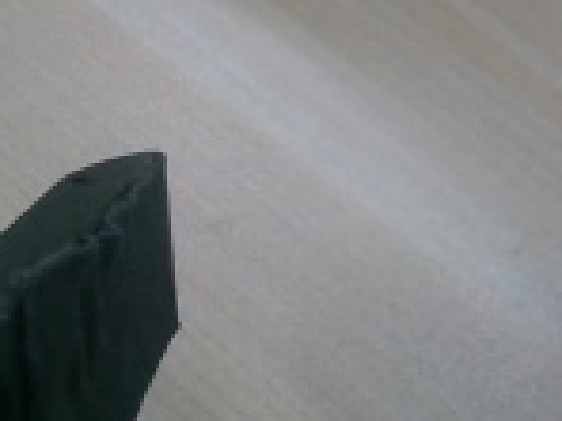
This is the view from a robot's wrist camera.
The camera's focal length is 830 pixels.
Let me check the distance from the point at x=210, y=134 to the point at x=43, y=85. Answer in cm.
3.2 centimetres
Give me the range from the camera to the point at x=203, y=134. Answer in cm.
14.6 centimetres
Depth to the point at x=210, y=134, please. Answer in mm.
146 millimetres
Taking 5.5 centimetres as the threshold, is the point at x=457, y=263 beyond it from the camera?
yes
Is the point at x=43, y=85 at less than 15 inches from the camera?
yes
